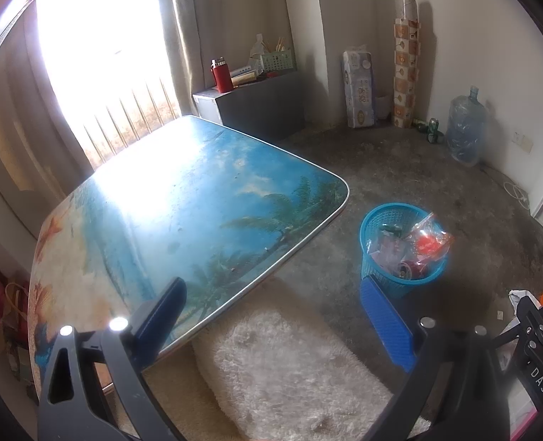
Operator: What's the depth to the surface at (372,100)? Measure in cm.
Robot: around 114.7 centimeters
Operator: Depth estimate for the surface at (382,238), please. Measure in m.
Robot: around 0.508 meters
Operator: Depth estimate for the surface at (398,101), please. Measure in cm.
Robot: around 113.9 centimeters
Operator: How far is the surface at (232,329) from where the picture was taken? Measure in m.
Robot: around 0.178 meters
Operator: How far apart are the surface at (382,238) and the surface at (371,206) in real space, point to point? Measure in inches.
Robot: around 14.5 inches
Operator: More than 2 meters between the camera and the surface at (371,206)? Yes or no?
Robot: no
